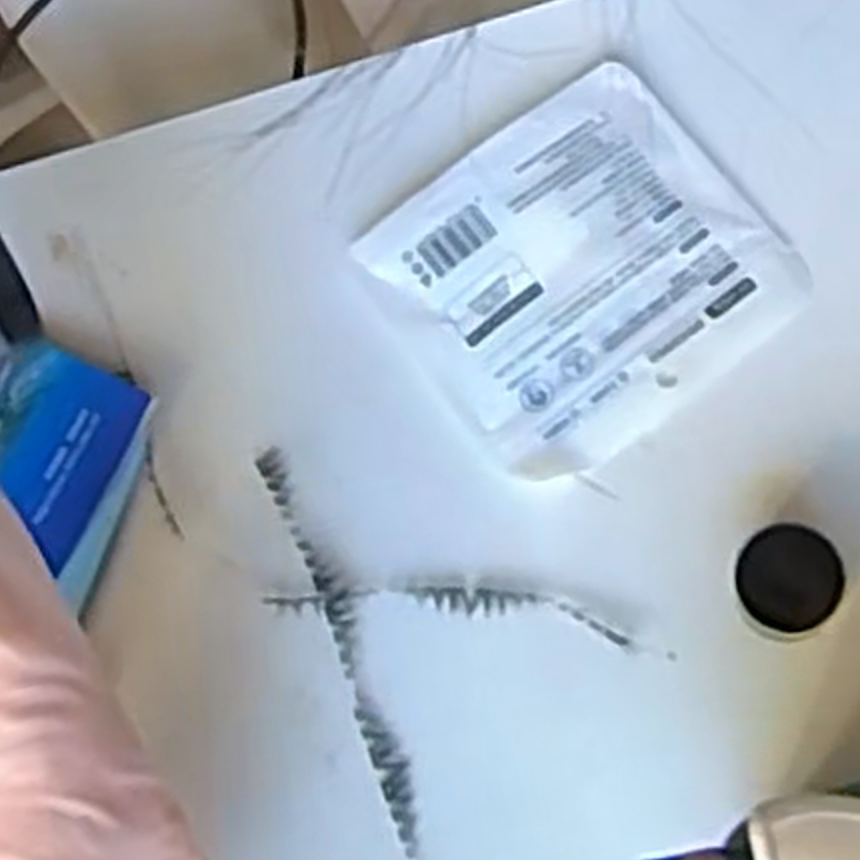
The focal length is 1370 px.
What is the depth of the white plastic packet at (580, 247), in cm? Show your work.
Opposite edges: (434, 384), (717, 165)
Real span ≈ 13.5 cm
Span in pixels = √((717 − 434)² + (384 − 165)²) = 358 px
Depth = focal length × real span / span in pixels = 1370 × 13.5 / 358 = 51.7 cm
